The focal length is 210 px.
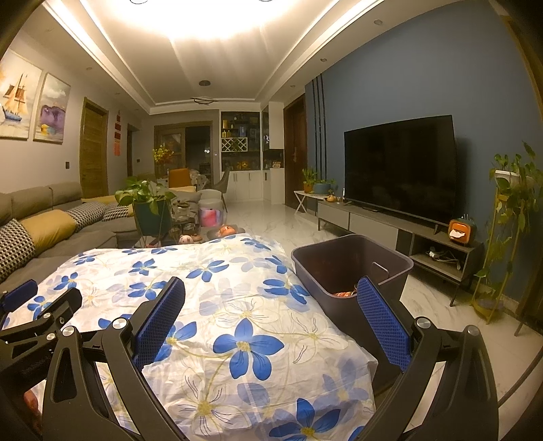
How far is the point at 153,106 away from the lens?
401.1cm

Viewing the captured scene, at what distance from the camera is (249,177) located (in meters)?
5.232

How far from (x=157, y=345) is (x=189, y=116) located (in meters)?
5.708

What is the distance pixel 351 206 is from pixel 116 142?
4.322 metres

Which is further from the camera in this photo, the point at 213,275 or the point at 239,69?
the point at 239,69

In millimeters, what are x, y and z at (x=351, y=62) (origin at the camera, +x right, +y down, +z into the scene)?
(1055, -2099, 2023)

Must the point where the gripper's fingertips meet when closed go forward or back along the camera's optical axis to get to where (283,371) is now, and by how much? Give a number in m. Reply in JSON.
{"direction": "forward", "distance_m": 0.108}

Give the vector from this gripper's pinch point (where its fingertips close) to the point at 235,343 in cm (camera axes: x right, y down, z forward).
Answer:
(-5.4, 14.3, 14.3)

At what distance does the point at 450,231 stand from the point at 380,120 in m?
1.444

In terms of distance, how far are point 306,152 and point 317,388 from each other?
3.821m

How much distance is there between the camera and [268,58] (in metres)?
2.619

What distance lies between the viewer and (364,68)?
6.035 feet

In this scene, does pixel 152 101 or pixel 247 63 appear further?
pixel 152 101

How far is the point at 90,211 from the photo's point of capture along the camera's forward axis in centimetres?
165.1

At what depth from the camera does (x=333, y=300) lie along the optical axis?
33.3cm

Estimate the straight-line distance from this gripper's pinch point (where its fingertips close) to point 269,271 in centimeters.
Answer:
35.1

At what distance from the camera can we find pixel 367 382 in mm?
229

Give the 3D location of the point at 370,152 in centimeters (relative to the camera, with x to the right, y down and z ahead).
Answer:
(103.0, -72.0, 192.0)

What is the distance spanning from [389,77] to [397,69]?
0.148m

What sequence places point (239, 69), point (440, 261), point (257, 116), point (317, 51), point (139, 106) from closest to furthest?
point (440, 261)
point (317, 51)
point (239, 69)
point (139, 106)
point (257, 116)

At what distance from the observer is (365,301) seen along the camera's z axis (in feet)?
0.320

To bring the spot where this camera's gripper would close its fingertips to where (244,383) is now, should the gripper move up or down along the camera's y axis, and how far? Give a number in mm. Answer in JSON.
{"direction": "down", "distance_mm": 178}

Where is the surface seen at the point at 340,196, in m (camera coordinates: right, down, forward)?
(0.973, -0.363, 2.799)

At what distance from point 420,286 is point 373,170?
1243mm

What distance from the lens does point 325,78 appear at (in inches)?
105.22

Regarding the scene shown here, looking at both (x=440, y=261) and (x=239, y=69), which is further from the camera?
(x=239, y=69)

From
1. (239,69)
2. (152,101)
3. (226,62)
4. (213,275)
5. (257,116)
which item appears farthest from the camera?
(257,116)
